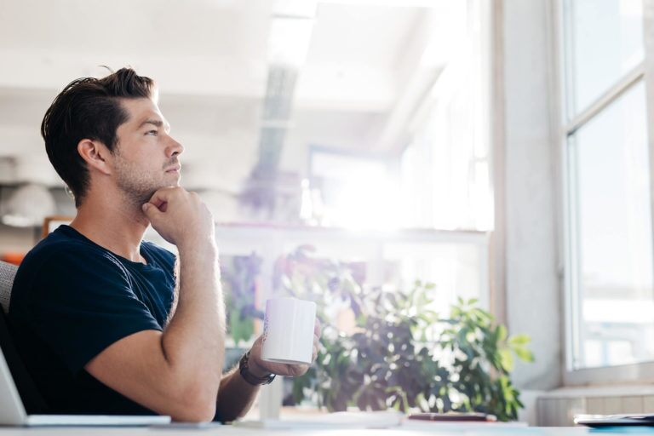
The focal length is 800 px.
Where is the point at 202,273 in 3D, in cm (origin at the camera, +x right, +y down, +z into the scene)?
(-22, 10, 139)

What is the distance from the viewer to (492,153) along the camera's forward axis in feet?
11.4

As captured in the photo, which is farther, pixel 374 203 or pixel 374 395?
pixel 374 203

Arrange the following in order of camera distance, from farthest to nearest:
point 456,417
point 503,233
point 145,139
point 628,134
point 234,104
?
1. point 234,104
2. point 503,233
3. point 628,134
4. point 456,417
5. point 145,139

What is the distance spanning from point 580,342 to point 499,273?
414 millimetres

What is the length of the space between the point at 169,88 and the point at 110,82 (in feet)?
18.7

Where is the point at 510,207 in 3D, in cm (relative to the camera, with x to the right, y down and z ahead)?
(76, -4, 333)

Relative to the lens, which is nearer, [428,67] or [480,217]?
[480,217]

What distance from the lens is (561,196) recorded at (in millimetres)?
3266

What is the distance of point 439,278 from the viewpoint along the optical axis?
132 inches

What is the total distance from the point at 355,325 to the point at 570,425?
0.83 m

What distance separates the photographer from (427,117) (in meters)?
6.82

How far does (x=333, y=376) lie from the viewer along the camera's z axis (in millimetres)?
2836

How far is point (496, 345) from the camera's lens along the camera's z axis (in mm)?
2906

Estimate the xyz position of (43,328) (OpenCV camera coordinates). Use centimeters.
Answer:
(-47, 18, 133)

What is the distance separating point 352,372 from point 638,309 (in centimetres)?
99

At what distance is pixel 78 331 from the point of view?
129cm

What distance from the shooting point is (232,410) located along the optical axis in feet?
5.58

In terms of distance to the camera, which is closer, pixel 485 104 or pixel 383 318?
pixel 383 318

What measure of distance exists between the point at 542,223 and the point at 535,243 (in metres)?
0.09

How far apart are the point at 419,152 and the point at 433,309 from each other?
165 inches

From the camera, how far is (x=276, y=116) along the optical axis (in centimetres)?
788

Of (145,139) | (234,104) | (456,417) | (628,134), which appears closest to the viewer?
(145,139)
